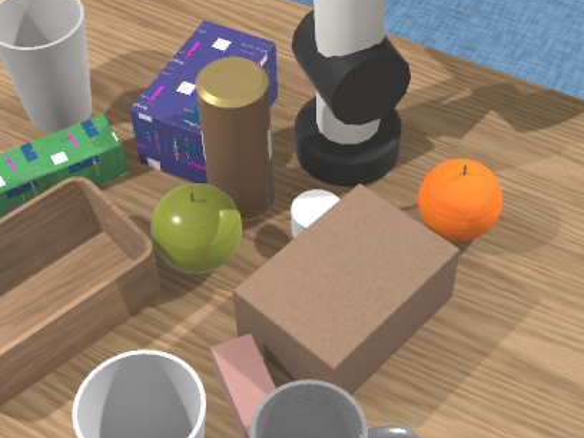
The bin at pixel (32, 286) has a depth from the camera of 78.1 cm.
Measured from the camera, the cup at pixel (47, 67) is 82.3 cm away.
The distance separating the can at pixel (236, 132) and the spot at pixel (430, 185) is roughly 15.4 cm.
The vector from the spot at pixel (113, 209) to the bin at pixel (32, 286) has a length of 9.1 cm.
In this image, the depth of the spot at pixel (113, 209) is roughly 76.3 cm.
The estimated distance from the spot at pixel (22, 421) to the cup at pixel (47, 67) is 28.8 cm.
